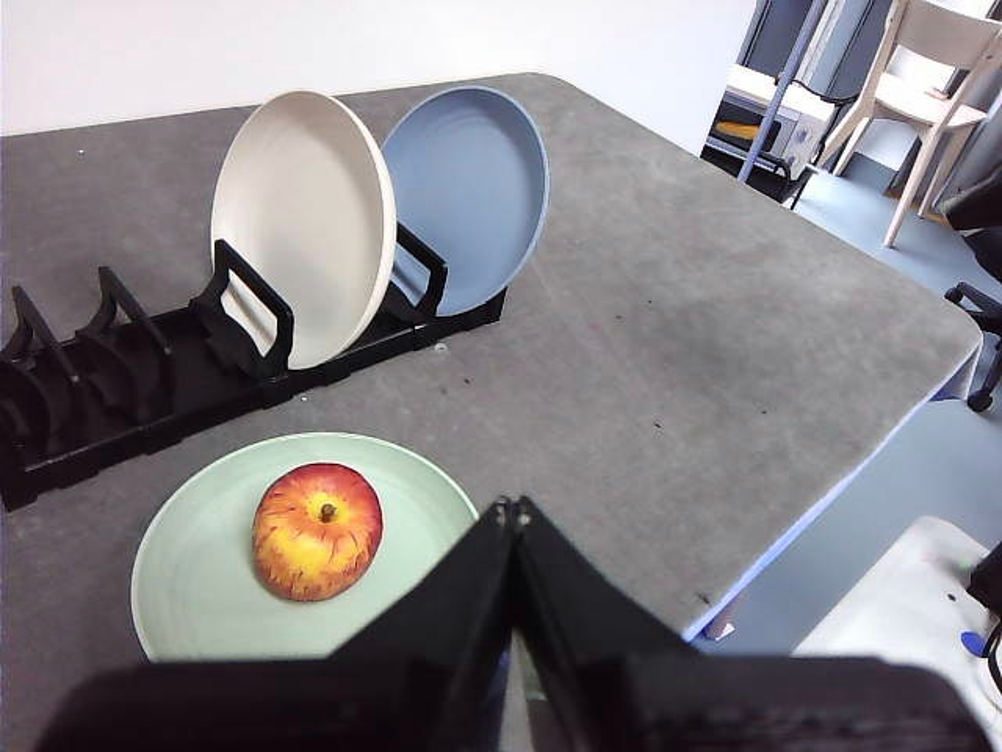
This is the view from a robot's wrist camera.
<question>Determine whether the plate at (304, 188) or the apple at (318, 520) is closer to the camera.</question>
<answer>the apple</answer>
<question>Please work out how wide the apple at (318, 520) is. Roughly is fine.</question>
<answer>7 cm</answer>
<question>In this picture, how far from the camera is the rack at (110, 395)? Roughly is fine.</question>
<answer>48 cm</answer>
